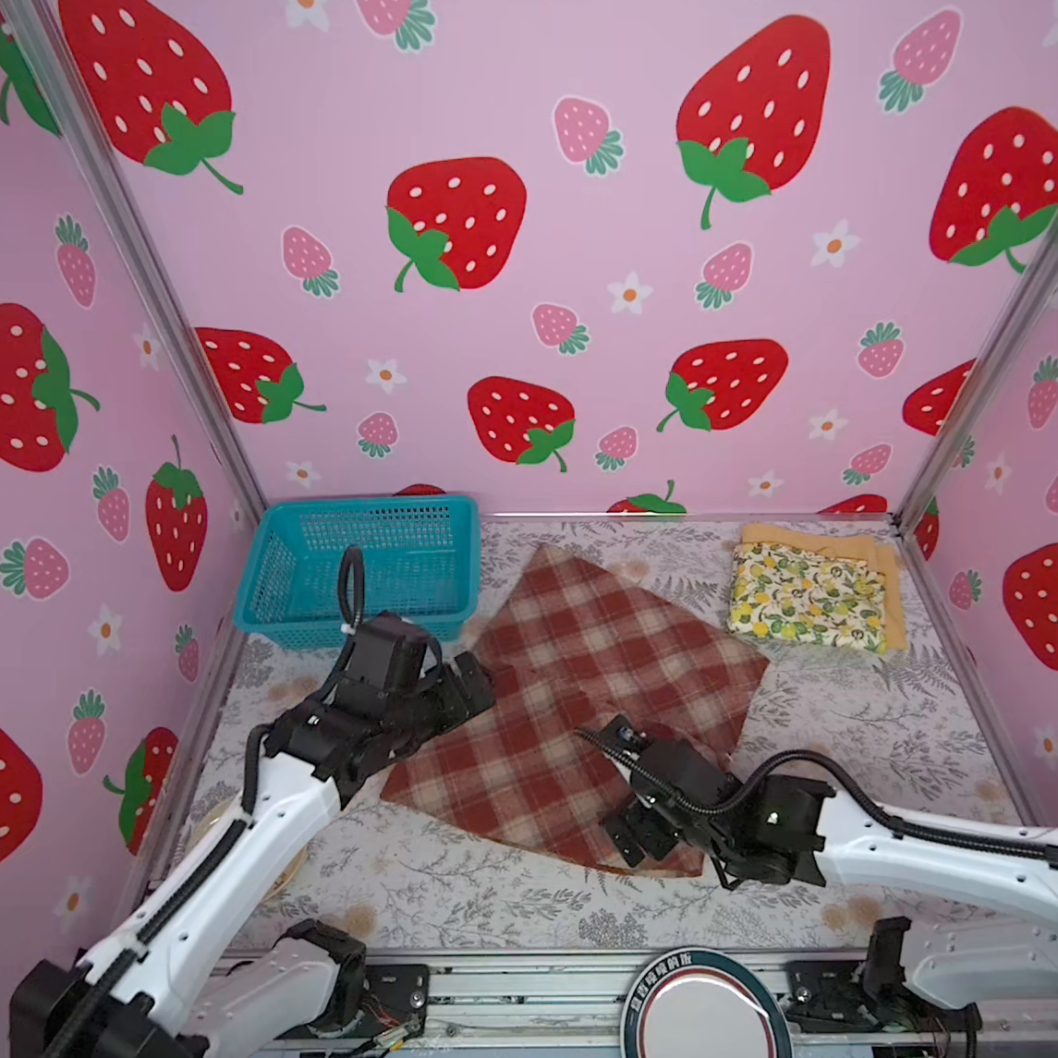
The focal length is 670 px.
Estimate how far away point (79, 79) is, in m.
0.747
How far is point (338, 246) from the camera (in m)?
0.905
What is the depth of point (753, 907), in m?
0.820
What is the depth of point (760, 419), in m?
1.116
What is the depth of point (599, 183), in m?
0.847
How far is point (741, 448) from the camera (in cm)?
116.4
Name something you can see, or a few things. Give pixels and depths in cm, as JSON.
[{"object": "yellow skirt", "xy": [861, 549], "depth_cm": 118.2}, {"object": "lemon print skirt", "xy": [828, 601], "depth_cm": 107.9}, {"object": "white plate green rim", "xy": [699, 1023], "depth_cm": 73.6}]
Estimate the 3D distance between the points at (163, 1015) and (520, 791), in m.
0.533
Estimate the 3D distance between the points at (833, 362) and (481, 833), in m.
0.867
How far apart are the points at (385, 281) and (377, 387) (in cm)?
17.6
